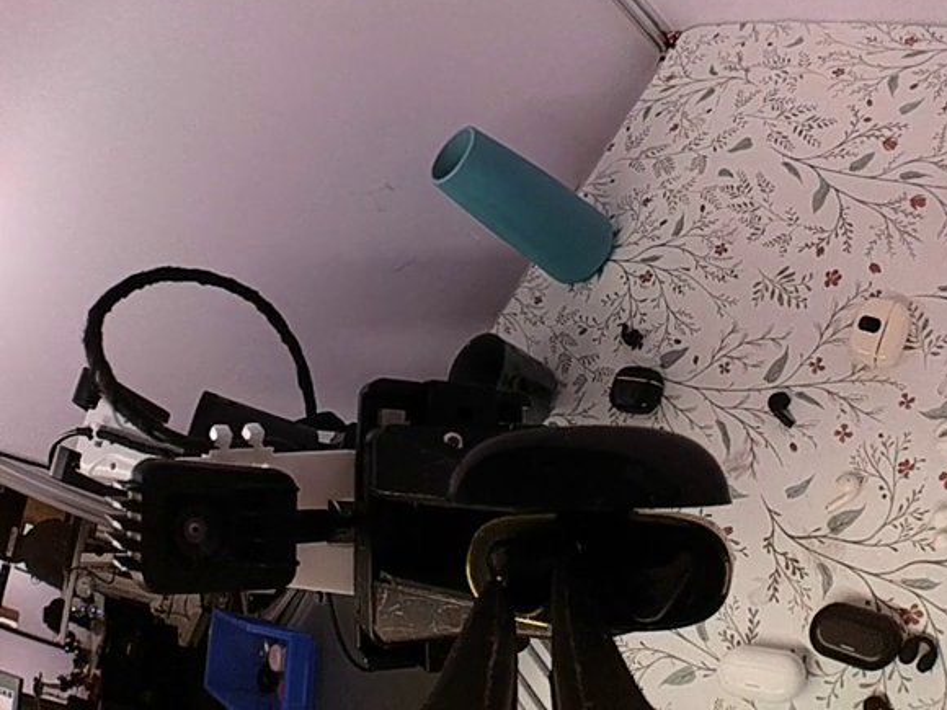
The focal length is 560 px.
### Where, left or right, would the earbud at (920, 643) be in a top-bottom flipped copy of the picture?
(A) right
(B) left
(A) right

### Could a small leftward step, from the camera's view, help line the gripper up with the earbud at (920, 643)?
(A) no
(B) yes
(A) no

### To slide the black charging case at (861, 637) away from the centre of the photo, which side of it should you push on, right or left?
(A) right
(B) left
(B) left

